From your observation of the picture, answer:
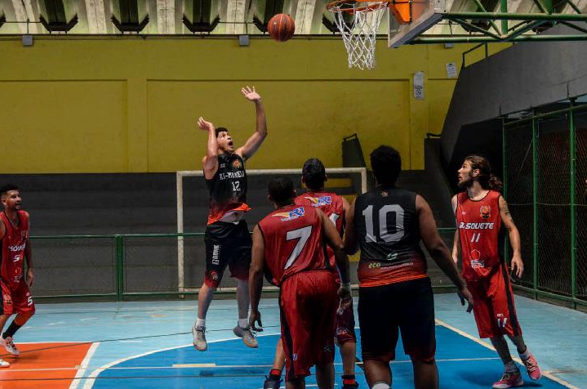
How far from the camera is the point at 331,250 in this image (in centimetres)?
620

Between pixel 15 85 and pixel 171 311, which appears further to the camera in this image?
pixel 15 85

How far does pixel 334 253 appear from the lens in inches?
243

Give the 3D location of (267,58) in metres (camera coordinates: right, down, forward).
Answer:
(-0.61, -3.19, 19.91)

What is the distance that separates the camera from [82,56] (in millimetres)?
19599

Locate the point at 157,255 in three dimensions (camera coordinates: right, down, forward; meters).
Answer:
(-2.74, 1.22, 17.03)

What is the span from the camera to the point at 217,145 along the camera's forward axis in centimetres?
864

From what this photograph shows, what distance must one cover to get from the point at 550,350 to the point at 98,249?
989cm

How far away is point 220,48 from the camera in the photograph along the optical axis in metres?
19.9

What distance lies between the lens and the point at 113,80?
64.6ft

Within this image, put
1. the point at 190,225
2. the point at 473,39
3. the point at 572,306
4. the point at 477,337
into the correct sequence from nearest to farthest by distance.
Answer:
1. the point at 473,39
2. the point at 477,337
3. the point at 572,306
4. the point at 190,225

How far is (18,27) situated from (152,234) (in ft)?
21.8

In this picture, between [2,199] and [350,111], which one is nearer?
[2,199]

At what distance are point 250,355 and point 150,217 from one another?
9.19 metres

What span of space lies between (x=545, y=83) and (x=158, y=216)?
876 centimetres

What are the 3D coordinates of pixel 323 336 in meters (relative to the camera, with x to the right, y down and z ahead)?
(0.21, 0.99, 5.96)

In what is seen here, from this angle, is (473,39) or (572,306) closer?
(473,39)

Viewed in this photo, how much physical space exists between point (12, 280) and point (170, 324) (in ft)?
11.9

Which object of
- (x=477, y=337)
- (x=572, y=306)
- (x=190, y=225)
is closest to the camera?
(x=477, y=337)

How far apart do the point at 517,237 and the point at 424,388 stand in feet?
9.40

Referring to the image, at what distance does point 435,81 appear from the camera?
2023 cm

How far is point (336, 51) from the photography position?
2010cm

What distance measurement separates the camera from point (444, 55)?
20.2 meters
